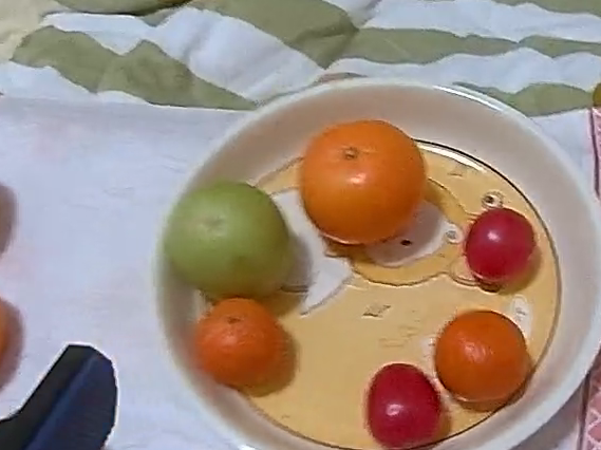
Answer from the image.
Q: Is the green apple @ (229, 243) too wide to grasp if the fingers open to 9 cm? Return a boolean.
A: False
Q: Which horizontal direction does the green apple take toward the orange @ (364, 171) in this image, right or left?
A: right
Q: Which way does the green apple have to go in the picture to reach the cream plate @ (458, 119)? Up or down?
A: up
